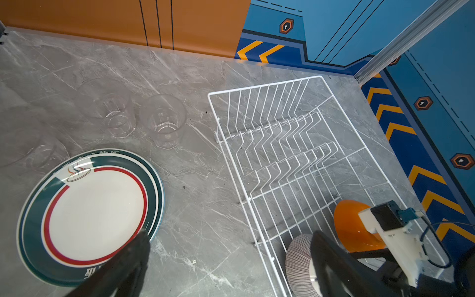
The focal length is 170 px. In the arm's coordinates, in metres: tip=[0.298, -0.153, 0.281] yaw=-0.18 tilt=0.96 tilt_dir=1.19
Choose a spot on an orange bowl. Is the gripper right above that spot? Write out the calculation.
Orange bowl: at (352, 226)
Going straight down, the gripper lands at: (191, 238)
Error right in the image: about 0.330 m
Error up in the image: about 0.018 m
Image right, in the arm's axes = (cos(yaw), sin(yaw)) = (cos(-0.18), sin(-0.18)) = (0.984, -0.179)
Image up, in the arm's axes = (-sin(yaw), cos(yaw)) = (0.179, 0.984)
Move = error right * image right + error up * image up = 0.330 * (0.984, -0.179) + 0.018 * (0.179, 0.984) = (0.328, -0.041) m
Goal = tip + move = (0.298, -0.153) + (0.328, -0.041) = (0.626, -0.194) m
Length of the move = sqrt(0.328^2 + (-0.041)^2) = 0.331 m
Lined up (within 0.02 m)? 0.331 >= 0.02, so no
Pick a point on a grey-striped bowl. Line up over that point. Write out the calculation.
Grey-striped bowl: at (299, 265)
Going straight down, the gripper lands at: (191, 238)
Error right in the image: about 0.195 m
Error up in the image: about -0.044 m
Image right, in the arm's axes = (cos(yaw), sin(yaw)) = (cos(-0.18), sin(-0.18)) = (0.984, -0.179)
Image up, in the arm's axes = (-sin(yaw), cos(yaw)) = (0.179, 0.984)
Move = error right * image right + error up * image up = 0.195 * (0.984, -0.179) + (-0.044) * (0.179, 0.984) = (0.184, -0.078) m
Goal = tip + move = (0.298, -0.153) + (0.184, -0.078) = (0.482, -0.231) m
Length of the move = sqrt(0.184^2 + (-0.078)^2) = 0.200 m
Lined up already (within 0.02 m)? 0.200 >= 0.02, so no
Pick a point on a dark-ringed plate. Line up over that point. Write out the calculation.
Dark-ringed plate: at (94, 213)
Going straight down, the gripper lands at: (191, 238)
Error right in the image: about -0.165 m
Error up in the image: about 0.036 m
Image right, in the arm's axes = (cos(yaw), sin(yaw)) = (cos(-0.18), sin(-0.18)) = (0.984, -0.179)
Image up, in the arm's axes = (-sin(yaw), cos(yaw)) = (0.179, 0.984)
Move = error right * image right + error up * image up = -0.165 * (0.984, -0.179) + 0.036 * (0.179, 0.984) = (-0.156, 0.065) m
Goal = tip + move = (0.298, -0.153) + (-0.156, 0.065) = (0.142, -0.088) m
Length of the move = sqrt((-0.156)^2 + 0.065^2) = 0.169 m
Lined up already (within 0.02 m)? 0.169 >= 0.02, so no
